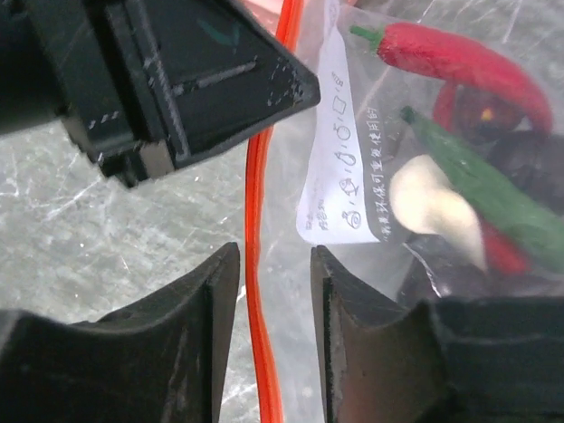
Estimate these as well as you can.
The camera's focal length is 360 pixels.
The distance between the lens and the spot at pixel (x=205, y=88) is 11.9 cm.
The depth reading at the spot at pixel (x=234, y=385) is 27.6 cm.
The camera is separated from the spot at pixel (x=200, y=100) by 11.7 cm.
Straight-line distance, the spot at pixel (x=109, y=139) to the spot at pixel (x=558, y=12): 39.2 cm.
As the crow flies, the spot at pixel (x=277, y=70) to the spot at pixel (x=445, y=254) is 19.1 cm.
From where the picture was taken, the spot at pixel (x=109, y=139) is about 8.8 cm away.
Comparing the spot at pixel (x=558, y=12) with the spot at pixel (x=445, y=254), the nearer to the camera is the spot at pixel (x=445, y=254).
